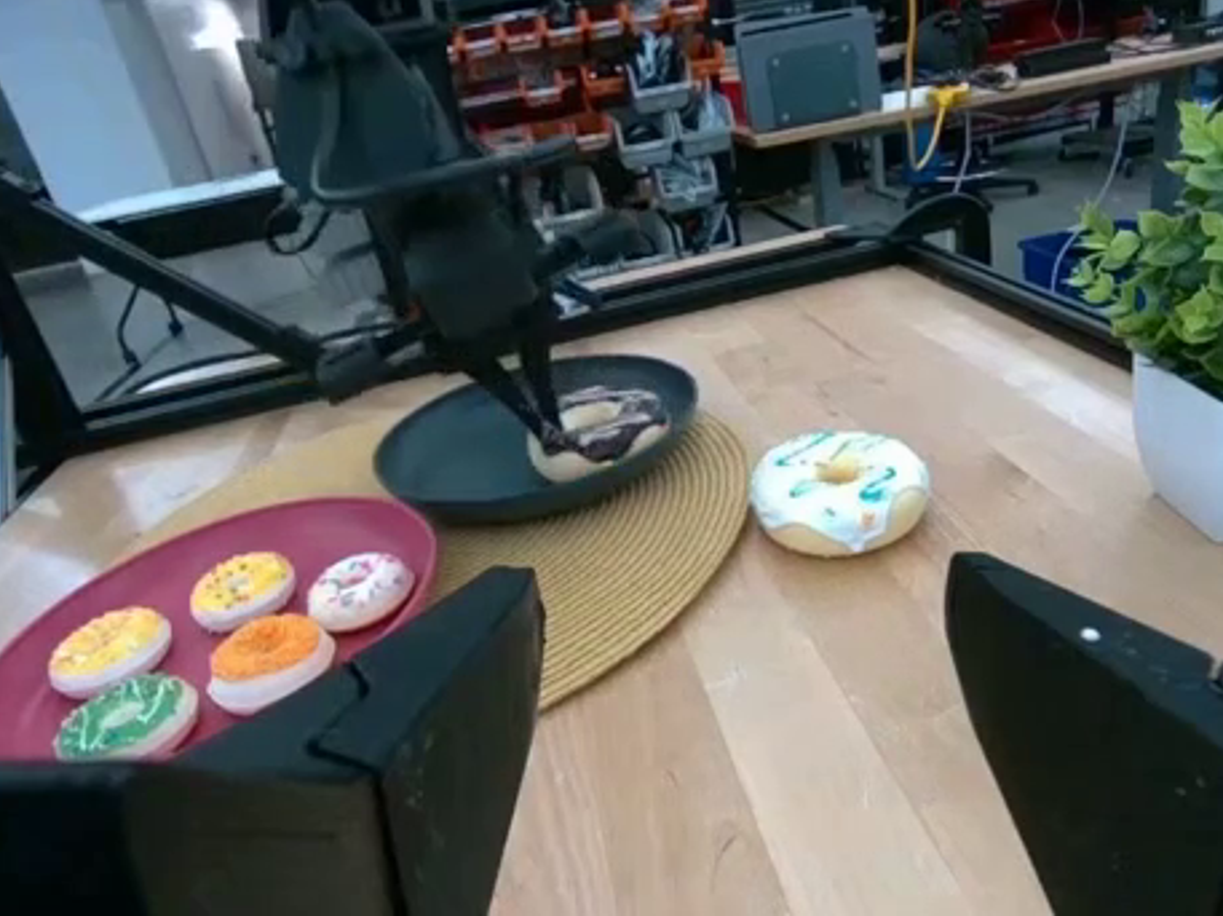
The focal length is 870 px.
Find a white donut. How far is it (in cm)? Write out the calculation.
Position in the image: (841, 478)
Edge pixels: (753, 494), (927, 494)
Span in the image = 927 - 753 = 174 px
Physical span ~ 7.8 cm
Depth = focal length * physical span / span in the image = 870 * 7.8 / 174 = 39.0 cm
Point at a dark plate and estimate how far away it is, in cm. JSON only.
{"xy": [456, 470], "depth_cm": 52.9}
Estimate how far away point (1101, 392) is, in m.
0.49
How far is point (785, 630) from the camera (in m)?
0.35
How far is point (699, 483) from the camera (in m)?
0.46
